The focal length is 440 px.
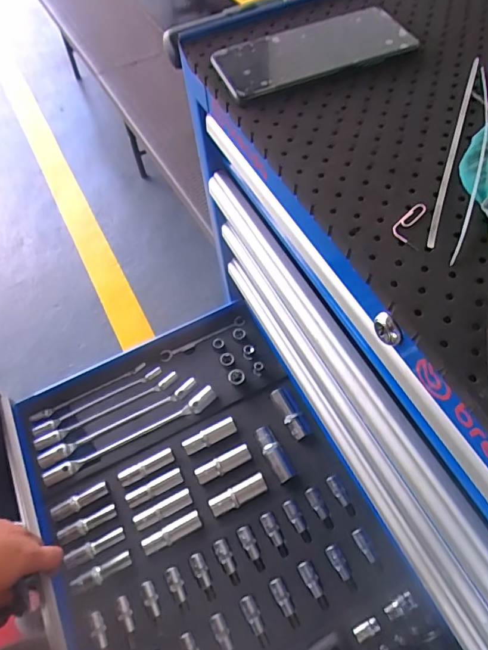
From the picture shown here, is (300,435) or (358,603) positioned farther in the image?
(300,435)

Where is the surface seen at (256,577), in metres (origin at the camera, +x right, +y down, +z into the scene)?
(0.015, 0.305, 0.532)

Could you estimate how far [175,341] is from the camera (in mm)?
706

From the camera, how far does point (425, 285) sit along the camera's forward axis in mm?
253

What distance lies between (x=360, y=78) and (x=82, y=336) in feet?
4.290

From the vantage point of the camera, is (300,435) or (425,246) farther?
(300,435)

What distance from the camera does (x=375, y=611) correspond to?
1.658ft

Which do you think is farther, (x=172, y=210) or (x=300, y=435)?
(x=172, y=210)

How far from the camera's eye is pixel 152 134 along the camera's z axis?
4.597 ft

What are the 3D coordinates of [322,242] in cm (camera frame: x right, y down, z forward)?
(5.2, -5.5, 29.2)

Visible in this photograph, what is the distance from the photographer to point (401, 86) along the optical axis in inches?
13.60

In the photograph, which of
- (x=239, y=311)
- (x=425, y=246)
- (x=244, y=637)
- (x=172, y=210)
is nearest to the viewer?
(x=425, y=246)

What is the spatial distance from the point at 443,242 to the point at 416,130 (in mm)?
108

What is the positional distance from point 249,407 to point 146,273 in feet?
3.378

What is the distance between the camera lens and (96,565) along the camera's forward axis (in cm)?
55.2

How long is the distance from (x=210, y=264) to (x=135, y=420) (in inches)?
35.96

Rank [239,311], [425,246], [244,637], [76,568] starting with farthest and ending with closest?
[239,311] → [76,568] → [244,637] → [425,246]

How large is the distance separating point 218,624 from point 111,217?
58.65 inches

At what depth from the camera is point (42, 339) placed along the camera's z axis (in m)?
1.499

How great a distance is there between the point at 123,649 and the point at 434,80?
65.3cm

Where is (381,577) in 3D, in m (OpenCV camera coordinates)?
(0.163, 0.300, 0.523)

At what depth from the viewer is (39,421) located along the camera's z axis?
65.9 cm

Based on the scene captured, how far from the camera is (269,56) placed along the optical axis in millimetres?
367
